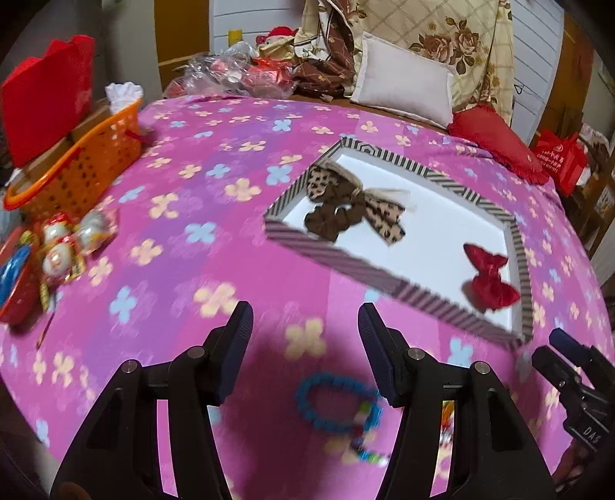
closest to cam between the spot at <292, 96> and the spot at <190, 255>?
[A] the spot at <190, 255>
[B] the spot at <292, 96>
[A]
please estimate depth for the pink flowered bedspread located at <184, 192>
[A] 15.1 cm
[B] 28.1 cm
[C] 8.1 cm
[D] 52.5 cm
[B]
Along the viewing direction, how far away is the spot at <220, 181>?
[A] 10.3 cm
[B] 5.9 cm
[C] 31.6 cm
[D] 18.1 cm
[C]
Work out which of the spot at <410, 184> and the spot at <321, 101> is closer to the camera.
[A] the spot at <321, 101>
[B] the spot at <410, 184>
[B]
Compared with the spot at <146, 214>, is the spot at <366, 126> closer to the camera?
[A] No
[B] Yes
[A]
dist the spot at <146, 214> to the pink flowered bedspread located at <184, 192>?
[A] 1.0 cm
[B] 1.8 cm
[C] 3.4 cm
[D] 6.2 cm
[D]
